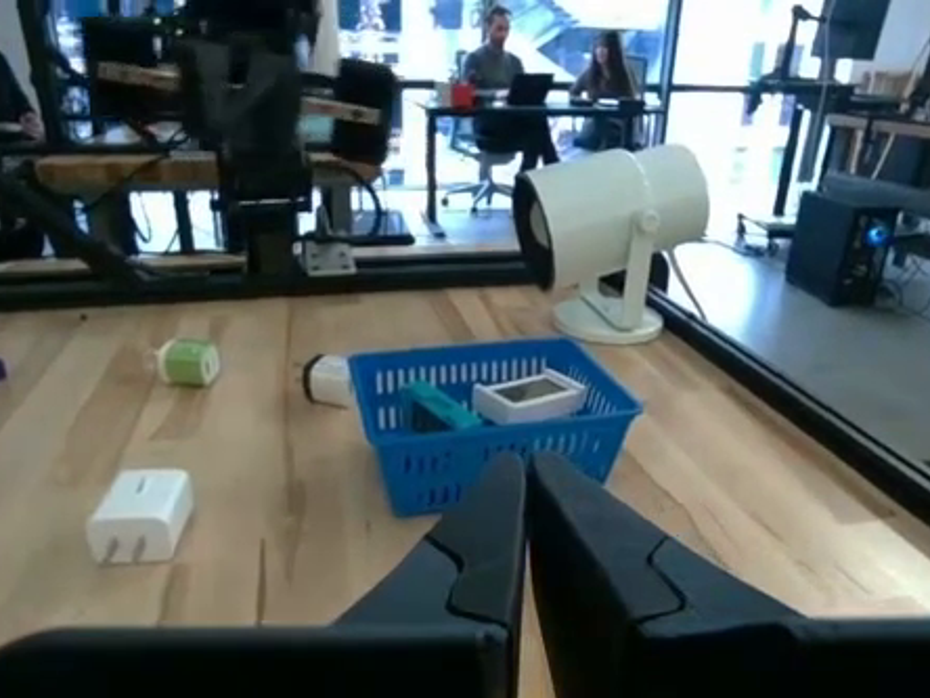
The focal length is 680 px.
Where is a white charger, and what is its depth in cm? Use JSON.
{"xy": [137, 522], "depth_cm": 33.4}
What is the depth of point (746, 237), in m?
3.81
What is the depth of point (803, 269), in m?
3.31
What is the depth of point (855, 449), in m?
0.43
